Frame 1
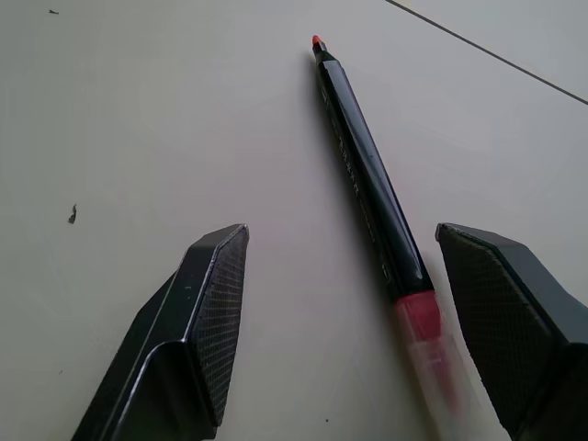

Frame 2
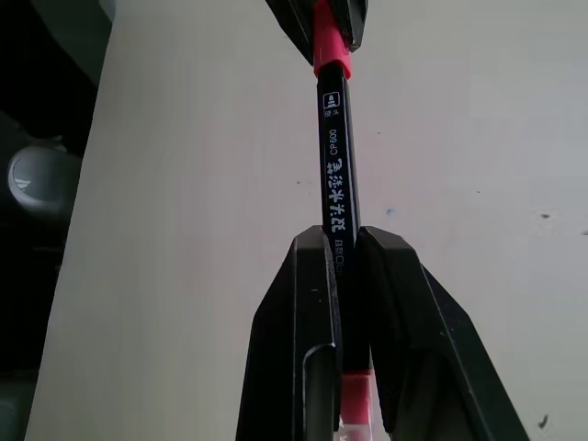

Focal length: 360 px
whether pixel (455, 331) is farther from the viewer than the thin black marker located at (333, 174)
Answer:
No.
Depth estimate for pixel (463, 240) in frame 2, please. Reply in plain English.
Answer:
Somewhere near 0.190 meters.
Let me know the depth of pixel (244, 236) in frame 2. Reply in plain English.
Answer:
The depth is 0.202 meters.
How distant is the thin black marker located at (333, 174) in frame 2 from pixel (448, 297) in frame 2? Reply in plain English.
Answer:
It's about 0.047 meters.
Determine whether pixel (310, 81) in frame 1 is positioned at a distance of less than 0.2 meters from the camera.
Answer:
Yes.
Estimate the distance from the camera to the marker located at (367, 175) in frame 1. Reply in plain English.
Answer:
0.110 meters from the camera.
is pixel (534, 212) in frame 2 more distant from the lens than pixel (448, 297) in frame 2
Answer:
Yes.
